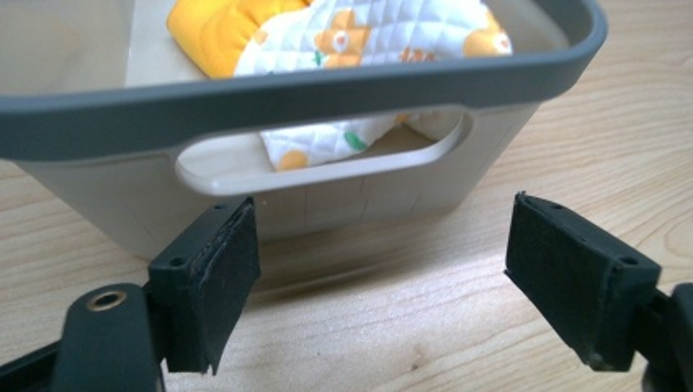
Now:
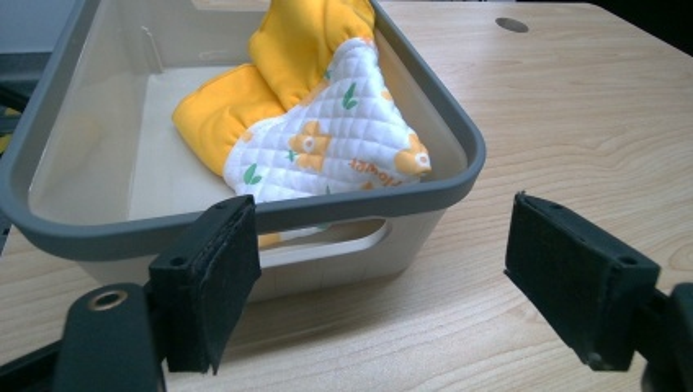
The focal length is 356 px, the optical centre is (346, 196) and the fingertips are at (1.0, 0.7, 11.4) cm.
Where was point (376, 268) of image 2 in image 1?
[432, 197]
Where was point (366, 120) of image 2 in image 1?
out of view
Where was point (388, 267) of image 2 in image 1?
[445, 195]
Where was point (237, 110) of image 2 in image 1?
[247, 5]
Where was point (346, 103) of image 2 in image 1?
out of view
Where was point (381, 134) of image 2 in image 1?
[446, 10]
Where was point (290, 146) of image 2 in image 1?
[316, 45]
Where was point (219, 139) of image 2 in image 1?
[226, 43]
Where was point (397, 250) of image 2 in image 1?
[465, 169]
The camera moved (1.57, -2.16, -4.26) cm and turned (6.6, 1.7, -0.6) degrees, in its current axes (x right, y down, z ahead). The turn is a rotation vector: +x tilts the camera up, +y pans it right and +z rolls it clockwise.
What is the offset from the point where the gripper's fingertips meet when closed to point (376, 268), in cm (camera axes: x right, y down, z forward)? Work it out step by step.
Same point in image 1: (432, 197)
Lens distortion: small
With the camera's turn undone = (432, 197) rotated by (-6.6, -1.7, 0.6) degrees = (421, 239)
Shift in x = 421 - 376 = 45 px
Pixels from centre = 421 - 346 = 75 px
Depth = (focal length * move right - pixels from centre * move ahead) / shift = (356 * 1.57 - 75 * (-4.26)) / 45 = (558.92 - (-319.5)) / 45 = 878.42 / 45 = 19.5 cm
Right of the camera = (x - centre x) * depth / focal length = (376 - 346) * 19.5 / 356 = 1.6 cm
Down from the camera = (y - centre y) * depth / focal length = (268 - 196) * 19.5 / 356 = 3.9 cm
From the fingertips = (right, down, depth) - fingertips = (1.6, 3.9, 19.5) - (1.0, 0.7, 11.4) = (0.6, 3.2, 8.1) cm
Is that point where the fingertips would close? no
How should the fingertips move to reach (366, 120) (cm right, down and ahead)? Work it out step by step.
Same point in image 1: out of view, so can't triangulate
Depth by eye ≈ 18.6 cm
Right of the camera = (x - centre x) * depth / focal length = (366 - 346) * 18.6 / 356 = 1.0 cm
Down from the camera = (y - centre y) * depth / focal length = (120 - 196) * 18.6 / 356 = -4.0 cm
From the fingertips = (right, down, depth) - fingertips = (1.0, -4.0, 18.6) - (1.0, 0.7, 11.4) = (0.0, -4.7, 7.2) cm
Is that point where the fingertips would close? no
